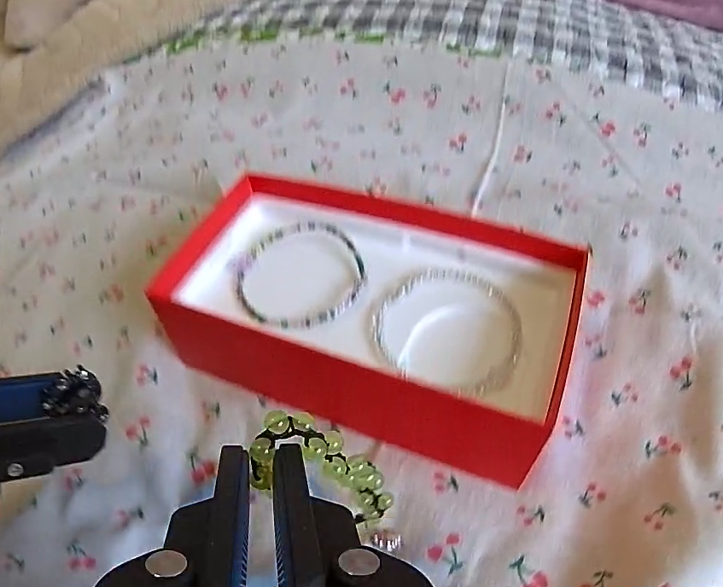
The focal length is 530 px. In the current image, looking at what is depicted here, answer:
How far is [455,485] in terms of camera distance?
0.208 metres

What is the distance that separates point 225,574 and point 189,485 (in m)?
0.165

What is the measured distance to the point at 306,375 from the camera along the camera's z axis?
20.9cm

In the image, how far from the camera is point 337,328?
0.225 meters

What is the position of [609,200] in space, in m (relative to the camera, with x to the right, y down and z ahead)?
(0.155, -0.058, 0.297)

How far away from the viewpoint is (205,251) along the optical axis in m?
0.251

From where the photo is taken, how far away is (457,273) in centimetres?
23.8

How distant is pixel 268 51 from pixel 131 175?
160 millimetres

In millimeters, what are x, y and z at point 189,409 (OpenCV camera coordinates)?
(-83, 56, 242)

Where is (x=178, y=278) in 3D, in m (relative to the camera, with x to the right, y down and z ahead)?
(-0.085, -0.008, 0.237)

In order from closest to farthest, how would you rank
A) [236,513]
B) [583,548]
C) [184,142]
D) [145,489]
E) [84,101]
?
[236,513]
[583,548]
[145,489]
[184,142]
[84,101]

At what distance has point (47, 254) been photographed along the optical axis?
0.335 m

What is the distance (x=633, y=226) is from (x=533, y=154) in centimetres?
9.5

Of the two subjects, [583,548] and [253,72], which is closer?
[583,548]

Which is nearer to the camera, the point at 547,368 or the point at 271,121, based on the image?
the point at 547,368

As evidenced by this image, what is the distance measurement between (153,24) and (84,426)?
1.618ft

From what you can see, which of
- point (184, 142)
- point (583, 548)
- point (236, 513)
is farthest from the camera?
point (184, 142)

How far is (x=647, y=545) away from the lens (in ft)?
0.562

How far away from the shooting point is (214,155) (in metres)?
0.351

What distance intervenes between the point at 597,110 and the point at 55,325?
15.41 inches

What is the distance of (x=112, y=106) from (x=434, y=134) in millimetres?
339

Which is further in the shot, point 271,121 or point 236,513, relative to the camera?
point 271,121

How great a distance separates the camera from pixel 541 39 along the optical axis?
0.374m
